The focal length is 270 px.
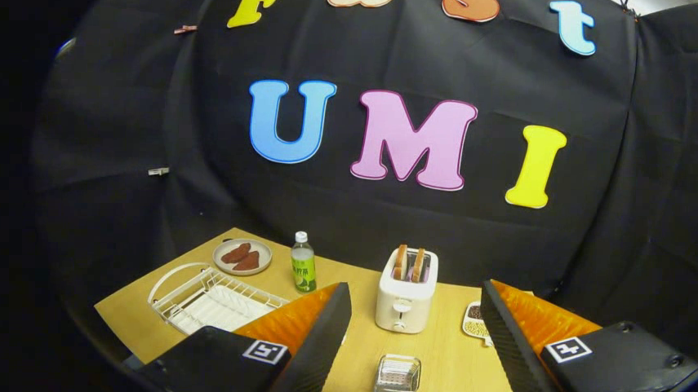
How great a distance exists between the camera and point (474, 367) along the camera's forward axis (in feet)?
1.32

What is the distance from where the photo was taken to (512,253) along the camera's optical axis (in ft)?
2.50

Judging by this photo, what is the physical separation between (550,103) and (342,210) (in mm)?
768

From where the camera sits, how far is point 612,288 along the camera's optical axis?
513 millimetres

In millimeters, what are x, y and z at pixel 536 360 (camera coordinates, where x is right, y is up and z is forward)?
(56, -67, 56)

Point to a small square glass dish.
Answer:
(397,376)

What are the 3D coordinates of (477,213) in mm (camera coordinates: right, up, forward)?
(392, -65, 753)

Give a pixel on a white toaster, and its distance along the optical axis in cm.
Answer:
(406, 292), 50.0 cm

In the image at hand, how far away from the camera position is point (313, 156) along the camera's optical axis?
0.84 m

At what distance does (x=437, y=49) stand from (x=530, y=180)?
1.784ft

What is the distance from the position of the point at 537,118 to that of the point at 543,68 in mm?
189

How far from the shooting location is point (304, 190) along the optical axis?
88.4 centimetres

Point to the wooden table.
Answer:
[455, 382]

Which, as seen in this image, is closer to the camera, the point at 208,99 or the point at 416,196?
the point at 416,196

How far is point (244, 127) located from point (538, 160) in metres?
0.99

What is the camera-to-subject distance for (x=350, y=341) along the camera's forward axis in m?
0.52

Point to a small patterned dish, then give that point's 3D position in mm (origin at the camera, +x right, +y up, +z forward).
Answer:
(474, 321), at (283, -366, 540)

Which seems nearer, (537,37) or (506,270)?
(537,37)

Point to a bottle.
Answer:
(303, 262)

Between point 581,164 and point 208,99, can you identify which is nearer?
point 581,164

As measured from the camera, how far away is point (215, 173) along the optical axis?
101.6 cm

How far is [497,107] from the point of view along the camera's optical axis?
0.64 meters
